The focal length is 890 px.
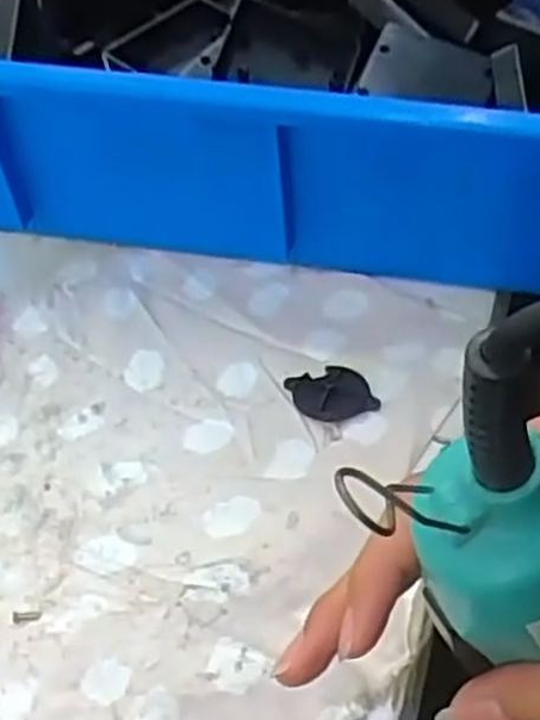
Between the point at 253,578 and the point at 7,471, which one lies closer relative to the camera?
the point at 253,578

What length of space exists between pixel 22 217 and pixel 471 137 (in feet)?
0.727

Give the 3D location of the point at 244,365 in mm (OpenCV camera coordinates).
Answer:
(-10, 4, 398)

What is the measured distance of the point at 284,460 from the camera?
35.8 cm

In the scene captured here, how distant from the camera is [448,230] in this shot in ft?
1.322

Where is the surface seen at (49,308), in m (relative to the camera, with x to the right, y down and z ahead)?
(-0.101, -0.021, 0.431)

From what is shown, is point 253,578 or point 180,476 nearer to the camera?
point 253,578

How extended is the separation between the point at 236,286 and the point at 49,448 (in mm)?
119

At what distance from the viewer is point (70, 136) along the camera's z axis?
1.355ft

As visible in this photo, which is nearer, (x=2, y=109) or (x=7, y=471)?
(x=7, y=471)

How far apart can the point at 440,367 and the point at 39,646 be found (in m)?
0.202

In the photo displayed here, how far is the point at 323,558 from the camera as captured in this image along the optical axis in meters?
0.321

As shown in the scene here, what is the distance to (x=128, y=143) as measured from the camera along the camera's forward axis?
408mm

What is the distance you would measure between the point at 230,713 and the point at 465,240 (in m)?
0.231

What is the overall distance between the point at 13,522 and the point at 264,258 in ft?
0.577

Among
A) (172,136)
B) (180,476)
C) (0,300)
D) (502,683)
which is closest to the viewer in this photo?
(502,683)

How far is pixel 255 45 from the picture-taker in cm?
42.1

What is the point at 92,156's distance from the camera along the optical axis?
1.379ft

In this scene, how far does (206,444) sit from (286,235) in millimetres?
114

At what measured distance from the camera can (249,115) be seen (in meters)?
0.372

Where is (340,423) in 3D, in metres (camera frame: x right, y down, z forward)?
(0.030, 0.027, 0.370)

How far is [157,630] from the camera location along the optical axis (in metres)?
0.297

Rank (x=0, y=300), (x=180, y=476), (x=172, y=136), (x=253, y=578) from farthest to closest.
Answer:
1. (x=0, y=300)
2. (x=172, y=136)
3. (x=180, y=476)
4. (x=253, y=578)
